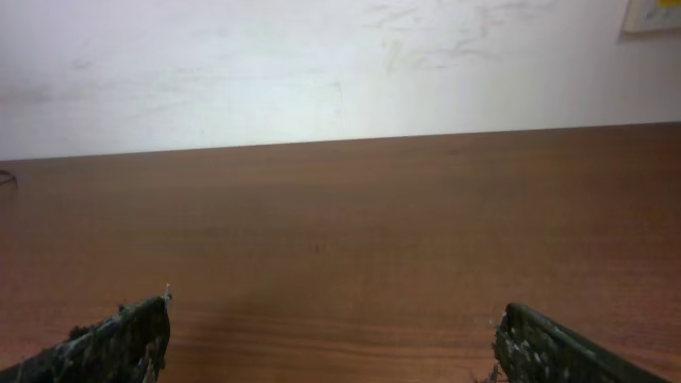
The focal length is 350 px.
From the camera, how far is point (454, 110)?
578 millimetres
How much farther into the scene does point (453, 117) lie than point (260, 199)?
106 millimetres
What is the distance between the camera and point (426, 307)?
294 millimetres
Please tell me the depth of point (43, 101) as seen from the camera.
661 millimetres
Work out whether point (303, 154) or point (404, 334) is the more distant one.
Point (303, 154)
